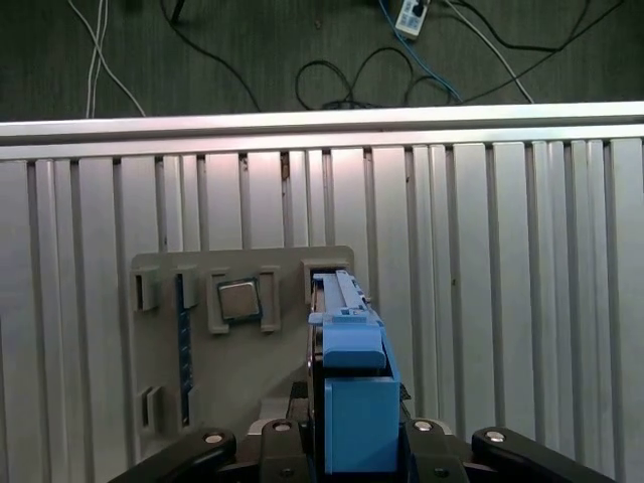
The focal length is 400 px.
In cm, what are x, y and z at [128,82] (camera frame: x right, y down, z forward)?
(-58.6, -50.3, 121.2)

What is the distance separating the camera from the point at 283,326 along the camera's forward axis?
37.5cm

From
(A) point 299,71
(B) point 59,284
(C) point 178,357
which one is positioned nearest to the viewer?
(C) point 178,357

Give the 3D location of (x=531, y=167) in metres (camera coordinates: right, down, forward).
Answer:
(0.211, -0.078, 0.395)

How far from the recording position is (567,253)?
1.291ft

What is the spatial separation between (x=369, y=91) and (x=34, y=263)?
42.55 inches

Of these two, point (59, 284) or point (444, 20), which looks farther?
point (444, 20)

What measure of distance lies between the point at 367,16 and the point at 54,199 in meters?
1.158

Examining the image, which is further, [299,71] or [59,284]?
[299,71]

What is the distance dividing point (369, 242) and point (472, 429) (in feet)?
0.691

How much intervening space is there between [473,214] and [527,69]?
113.7cm

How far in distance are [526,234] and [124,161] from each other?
396 millimetres

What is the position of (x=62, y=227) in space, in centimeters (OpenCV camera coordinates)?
(-24.4, -1.7, 37.6)

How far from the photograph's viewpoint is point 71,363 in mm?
376

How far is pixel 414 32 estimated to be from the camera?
1.221m

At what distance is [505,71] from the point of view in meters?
1.253

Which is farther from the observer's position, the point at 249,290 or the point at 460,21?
the point at 460,21

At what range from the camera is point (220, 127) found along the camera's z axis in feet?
1.240

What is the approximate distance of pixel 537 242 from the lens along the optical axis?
0.392 metres

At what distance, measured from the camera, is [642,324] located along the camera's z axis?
396 mm

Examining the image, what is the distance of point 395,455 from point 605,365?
0.394 metres

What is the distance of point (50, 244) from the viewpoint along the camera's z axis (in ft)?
1.232

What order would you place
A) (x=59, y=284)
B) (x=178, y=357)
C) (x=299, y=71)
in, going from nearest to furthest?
1. (x=178, y=357)
2. (x=59, y=284)
3. (x=299, y=71)
